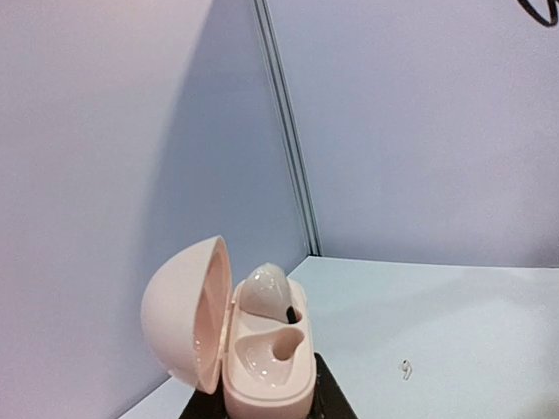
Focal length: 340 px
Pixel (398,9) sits 620 mm from the camera.
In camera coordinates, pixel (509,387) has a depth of 370 mm.
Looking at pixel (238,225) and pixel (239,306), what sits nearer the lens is pixel (239,306).
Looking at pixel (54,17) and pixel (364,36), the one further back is pixel (364,36).
